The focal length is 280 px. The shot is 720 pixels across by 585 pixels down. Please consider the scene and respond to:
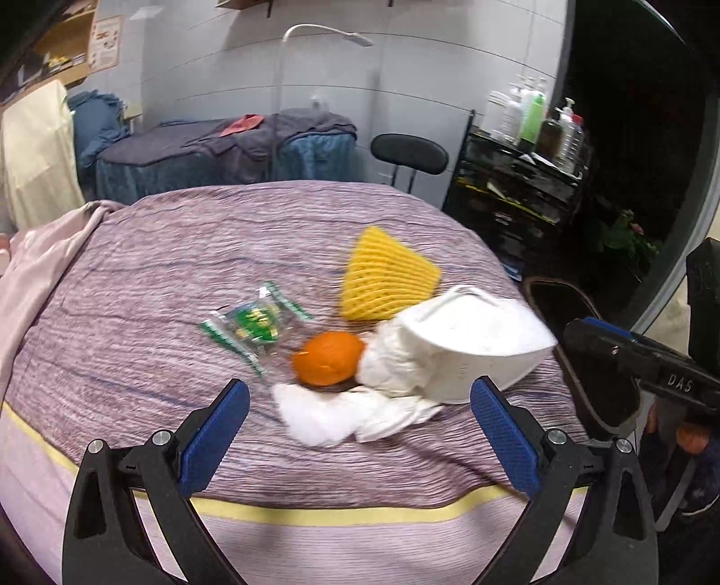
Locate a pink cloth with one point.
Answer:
(49, 251)

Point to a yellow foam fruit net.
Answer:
(387,279)

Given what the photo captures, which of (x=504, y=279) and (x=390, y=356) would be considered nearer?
(x=390, y=356)

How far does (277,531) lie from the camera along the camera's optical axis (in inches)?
4.19

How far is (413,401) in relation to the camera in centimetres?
19.7

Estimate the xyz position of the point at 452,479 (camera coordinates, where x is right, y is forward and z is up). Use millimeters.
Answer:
(57, 139, -110)

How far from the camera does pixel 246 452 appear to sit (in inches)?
5.71

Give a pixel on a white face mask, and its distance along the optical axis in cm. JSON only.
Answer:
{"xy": [477, 342], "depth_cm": 17.1}

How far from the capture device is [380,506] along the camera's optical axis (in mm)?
123

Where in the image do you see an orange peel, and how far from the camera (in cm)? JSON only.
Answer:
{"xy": [329, 357], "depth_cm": 20.6}

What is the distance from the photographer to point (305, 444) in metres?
0.166

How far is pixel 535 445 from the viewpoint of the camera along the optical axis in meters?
0.061

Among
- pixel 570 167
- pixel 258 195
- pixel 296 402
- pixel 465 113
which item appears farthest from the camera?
pixel 465 113

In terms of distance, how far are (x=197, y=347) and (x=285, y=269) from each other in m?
0.118

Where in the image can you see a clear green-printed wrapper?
[254, 321]

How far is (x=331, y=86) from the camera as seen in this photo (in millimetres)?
1014

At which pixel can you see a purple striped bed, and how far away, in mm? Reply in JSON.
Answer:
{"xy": [180, 269], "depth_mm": 260}

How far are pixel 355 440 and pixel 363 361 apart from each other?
0.205ft

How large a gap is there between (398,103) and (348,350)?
119.1cm

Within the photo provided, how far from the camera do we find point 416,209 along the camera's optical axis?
369mm

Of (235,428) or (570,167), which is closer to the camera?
(235,428)

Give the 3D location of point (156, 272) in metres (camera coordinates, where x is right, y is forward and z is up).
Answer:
(-0.241, 0.258, 0.035)

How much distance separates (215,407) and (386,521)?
10.9 cm
